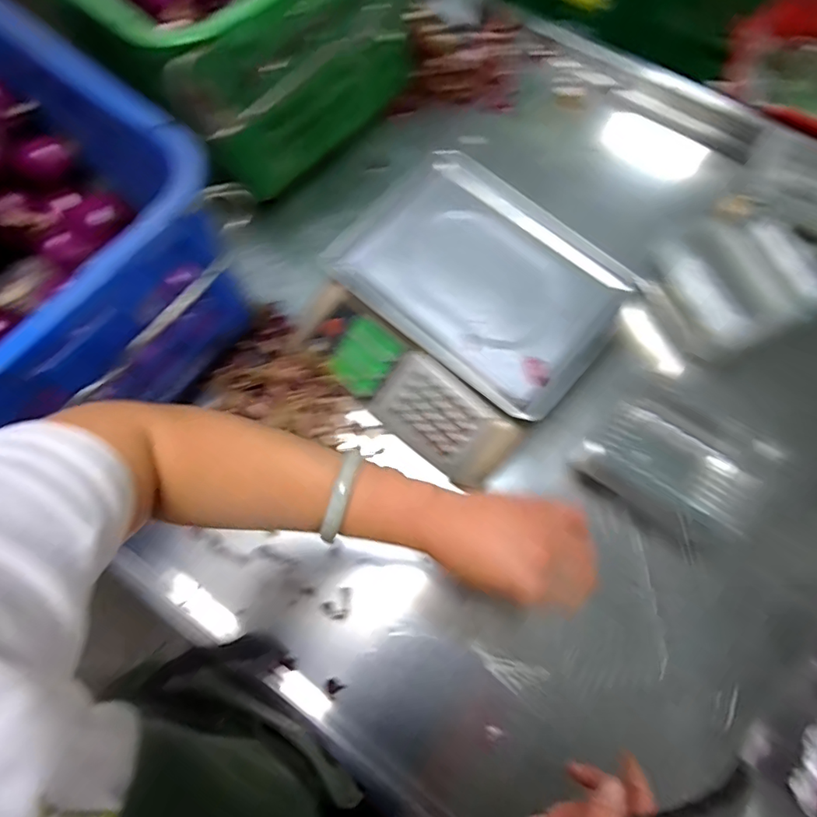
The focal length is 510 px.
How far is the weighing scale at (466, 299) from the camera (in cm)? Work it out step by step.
Endpoints: (343, 231), (560, 402)
True size ≈ 37.4 cm
Size in the image = √((560 − 343)² + (402 − 231)²) = 276 px
Depth = focal length × true size ÷ size in the image = 510 × 37.4 ÷ 276 = 69.1 cm
